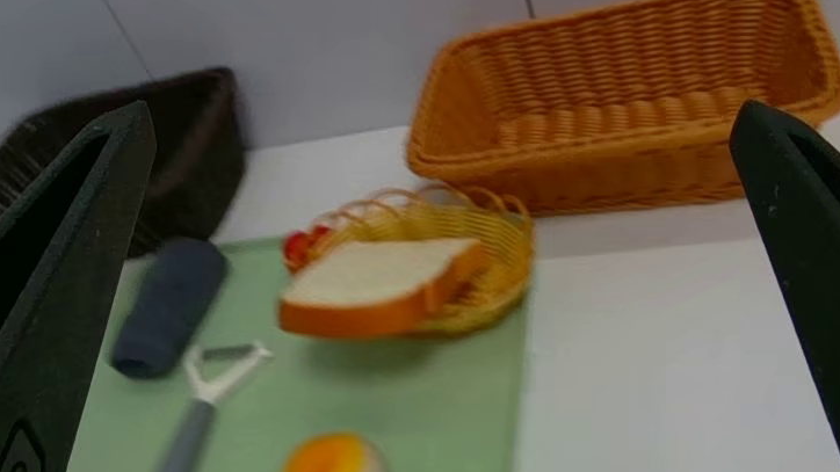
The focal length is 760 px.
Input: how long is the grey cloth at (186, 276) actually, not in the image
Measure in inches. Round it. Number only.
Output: 5
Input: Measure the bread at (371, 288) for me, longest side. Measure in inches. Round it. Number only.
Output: 5
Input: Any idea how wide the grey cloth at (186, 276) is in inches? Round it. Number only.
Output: 2
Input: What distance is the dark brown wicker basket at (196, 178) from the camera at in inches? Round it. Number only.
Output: 27
